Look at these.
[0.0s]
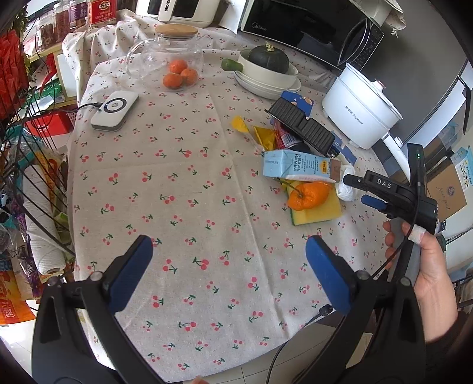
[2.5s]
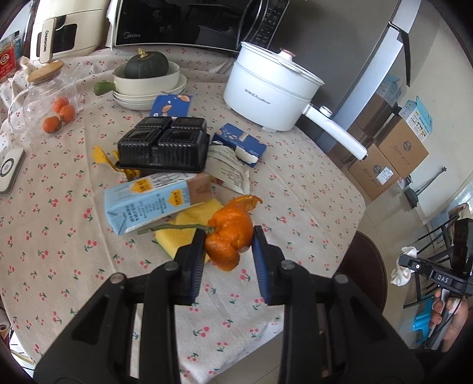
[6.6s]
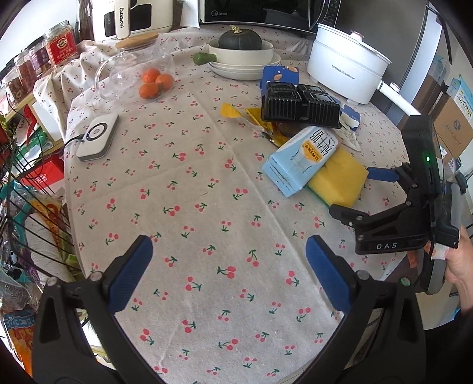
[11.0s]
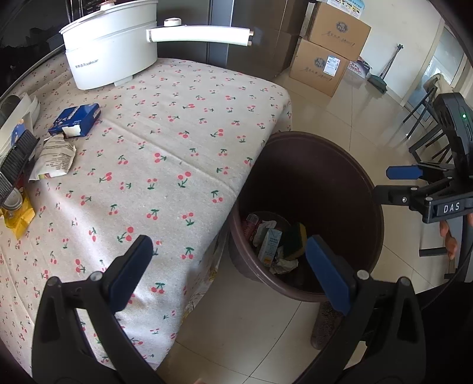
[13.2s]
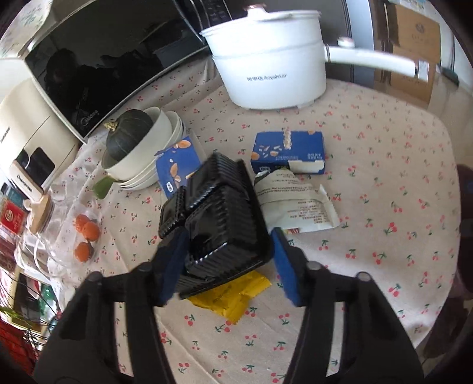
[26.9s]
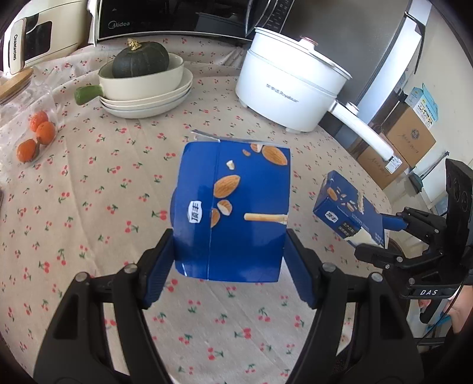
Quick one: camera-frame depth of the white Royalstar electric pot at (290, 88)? Roughly 0.278 m.
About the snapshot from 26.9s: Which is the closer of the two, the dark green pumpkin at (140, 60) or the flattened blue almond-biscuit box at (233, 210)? The flattened blue almond-biscuit box.
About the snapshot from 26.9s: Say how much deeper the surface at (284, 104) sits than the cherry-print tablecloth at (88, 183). Roughly 0.135 m.
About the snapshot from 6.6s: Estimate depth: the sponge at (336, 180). Roughly 0.190 m.
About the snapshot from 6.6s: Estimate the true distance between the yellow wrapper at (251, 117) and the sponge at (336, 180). Roughly 0.147 m.
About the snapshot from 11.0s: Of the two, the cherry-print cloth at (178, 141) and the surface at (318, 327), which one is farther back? The surface at (318, 327).
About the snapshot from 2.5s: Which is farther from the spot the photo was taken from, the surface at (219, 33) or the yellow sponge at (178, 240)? The surface at (219, 33).
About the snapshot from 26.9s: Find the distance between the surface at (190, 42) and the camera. Roughly 0.316 m.
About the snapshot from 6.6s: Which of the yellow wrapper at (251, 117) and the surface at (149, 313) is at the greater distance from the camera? The yellow wrapper at (251, 117).
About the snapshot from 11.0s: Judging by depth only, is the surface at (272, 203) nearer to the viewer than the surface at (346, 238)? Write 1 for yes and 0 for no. 0
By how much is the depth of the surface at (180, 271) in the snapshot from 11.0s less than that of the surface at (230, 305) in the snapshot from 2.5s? 0.046 m.
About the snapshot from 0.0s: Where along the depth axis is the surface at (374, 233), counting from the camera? Roughly 0.271 m.
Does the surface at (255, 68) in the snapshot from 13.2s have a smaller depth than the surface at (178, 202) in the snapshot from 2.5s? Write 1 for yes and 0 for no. 0
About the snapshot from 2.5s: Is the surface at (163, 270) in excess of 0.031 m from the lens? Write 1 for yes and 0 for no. 1
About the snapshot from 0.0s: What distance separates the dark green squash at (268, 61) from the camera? Roughly 0.328 m.
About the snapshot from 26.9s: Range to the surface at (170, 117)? Roughly 0.271 m.
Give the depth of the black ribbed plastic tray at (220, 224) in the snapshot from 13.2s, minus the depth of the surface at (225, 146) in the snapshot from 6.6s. -0.121 m.
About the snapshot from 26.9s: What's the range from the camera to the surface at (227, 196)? Roughly 0.109 m.
